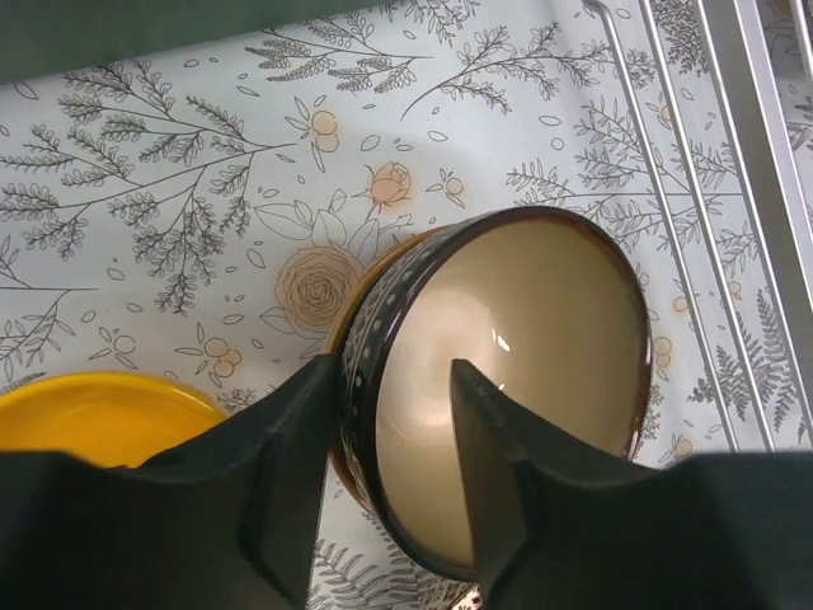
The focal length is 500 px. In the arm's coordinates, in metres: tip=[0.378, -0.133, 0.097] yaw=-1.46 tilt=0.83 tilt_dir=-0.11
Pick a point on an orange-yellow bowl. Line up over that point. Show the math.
Orange-yellow bowl: at (111, 420)
Going straight down, the gripper lands at: (353, 337)
Error right in the image ≈ -0.094 m
Error up in the image ≈ -0.026 m
Image right, in the arm's axes = (cos(yaw), sin(yaw)) = (cos(-1.46), sin(-1.46)) = (0.111, -0.994)
Image up, in the arm's axes = (-sin(yaw), cos(yaw)) = (0.994, 0.111)
Move = error right × image right + error up × image up = -0.094 × (0.111, -0.994) + (-0.026) × (0.994, 0.111) = (-0.036, 0.091) m
New position = tip + move = (0.378, -0.133) + (-0.036, 0.091) = (0.342, -0.042) m
Distance to move = √((-0.036)² + 0.091²) = 0.098 m
Lined up before moving (within 0.02 m)? 0.098 ≥ 0.02, so no
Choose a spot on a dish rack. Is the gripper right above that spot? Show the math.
Dish rack: at (732, 28)
Going straight down, the gripper lands at: (353, 337)
Error right in the image ≈ 0.097 m
Error up in the image ≈ 0.101 m
Image right, in the arm's axes = (cos(yaw), sin(yaw)) = (cos(-1.46), sin(-1.46)) = (0.111, -0.994)
Image up, in the arm's axes = (-sin(yaw), cos(yaw)) = (0.994, 0.111)
Move = error right × image right + error up × image up = 0.097 × (0.111, -0.994) + 0.101 × (0.994, 0.111) = (0.111, -0.085) m
New position = tip + move = (0.378, -0.133) + (0.111, -0.085) = (0.489, -0.218) m
Distance to move = √(0.111² + (-0.085)²) = 0.140 m
Lined up (within 0.02 m)? 0.140 ≥ 0.02, so no
